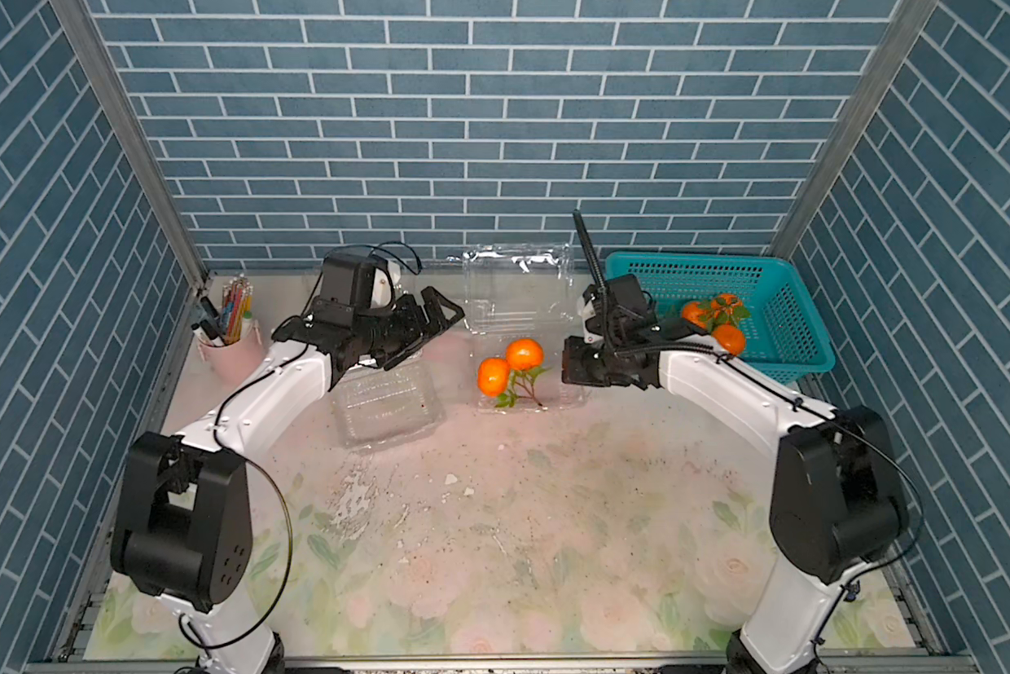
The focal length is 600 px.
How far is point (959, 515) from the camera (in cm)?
80.0
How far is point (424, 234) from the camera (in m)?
1.198
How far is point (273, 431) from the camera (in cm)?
56.0
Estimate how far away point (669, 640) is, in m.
0.802
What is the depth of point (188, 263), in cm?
121.6
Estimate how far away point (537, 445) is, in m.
0.991
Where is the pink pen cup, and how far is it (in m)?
(226, 361), 1.009 m
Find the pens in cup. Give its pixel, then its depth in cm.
(221, 325), 100.1 cm
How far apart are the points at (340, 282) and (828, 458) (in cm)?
51.2
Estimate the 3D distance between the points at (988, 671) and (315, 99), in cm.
123.6
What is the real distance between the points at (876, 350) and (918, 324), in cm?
9.5
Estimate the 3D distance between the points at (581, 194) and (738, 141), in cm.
28.0
